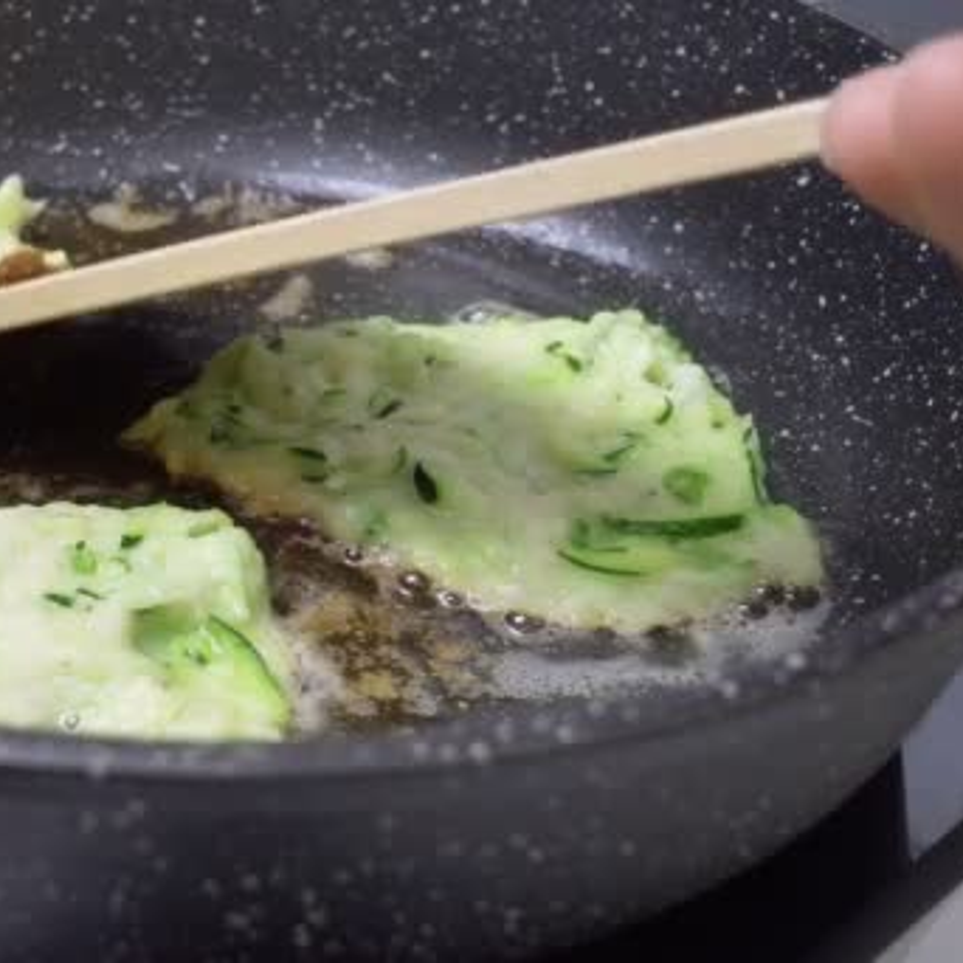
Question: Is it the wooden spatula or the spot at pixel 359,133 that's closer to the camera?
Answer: wooden spatula

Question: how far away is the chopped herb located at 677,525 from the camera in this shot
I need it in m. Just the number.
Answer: 0.482

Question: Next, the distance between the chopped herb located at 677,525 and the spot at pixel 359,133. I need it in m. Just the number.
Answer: 0.129

